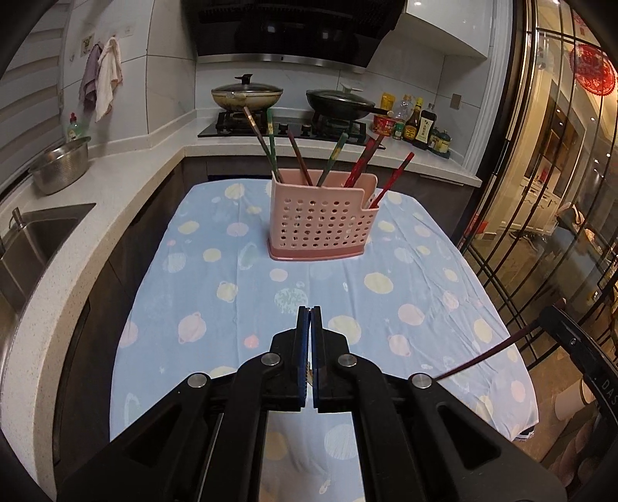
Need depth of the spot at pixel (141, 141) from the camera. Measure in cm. 62.3
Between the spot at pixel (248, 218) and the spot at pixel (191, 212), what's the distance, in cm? 13.8
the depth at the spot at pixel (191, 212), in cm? 48.7
